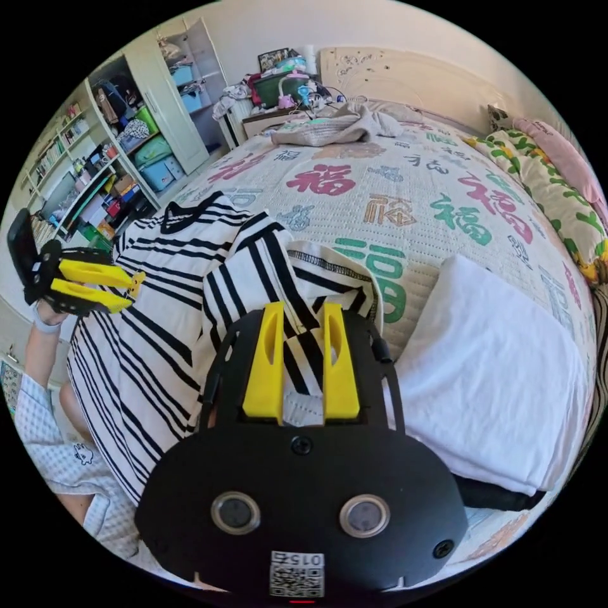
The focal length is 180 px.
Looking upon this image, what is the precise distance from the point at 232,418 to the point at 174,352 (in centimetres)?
19.8

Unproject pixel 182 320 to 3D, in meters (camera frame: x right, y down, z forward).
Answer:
(-0.167, 0.015, 0.208)

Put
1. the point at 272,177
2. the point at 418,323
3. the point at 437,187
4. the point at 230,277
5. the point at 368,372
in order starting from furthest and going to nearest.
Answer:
the point at 272,177 > the point at 437,187 > the point at 230,277 > the point at 418,323 > the point at 368,372

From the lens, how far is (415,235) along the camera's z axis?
0.202 m

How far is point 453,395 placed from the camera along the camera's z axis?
0.087 metres

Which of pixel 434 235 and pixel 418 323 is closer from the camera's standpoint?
pixel 418 323

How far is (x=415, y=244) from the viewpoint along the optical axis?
0.647ft

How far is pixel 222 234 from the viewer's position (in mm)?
262

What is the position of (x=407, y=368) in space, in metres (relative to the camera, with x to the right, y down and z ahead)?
(0.070, 0.040, 0.106)

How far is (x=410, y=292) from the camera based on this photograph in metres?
0.174

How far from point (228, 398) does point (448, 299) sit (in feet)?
0.546

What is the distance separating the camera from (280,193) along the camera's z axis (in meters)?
0.298

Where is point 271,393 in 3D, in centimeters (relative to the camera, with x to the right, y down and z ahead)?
(-1.3, 3.3, 6.5)

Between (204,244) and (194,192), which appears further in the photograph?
(194,192)

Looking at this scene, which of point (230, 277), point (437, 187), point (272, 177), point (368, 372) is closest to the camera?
point (368, 372)

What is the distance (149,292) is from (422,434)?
41.4 cm

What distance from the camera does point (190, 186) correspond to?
0.469m

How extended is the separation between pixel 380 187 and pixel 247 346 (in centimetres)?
33.6

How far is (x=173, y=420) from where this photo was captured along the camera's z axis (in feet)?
0.517

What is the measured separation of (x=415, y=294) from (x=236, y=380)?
186mm

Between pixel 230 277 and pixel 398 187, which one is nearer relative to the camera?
pixel 230 277

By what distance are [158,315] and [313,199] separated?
317 millimetres

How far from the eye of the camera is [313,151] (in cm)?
38.0
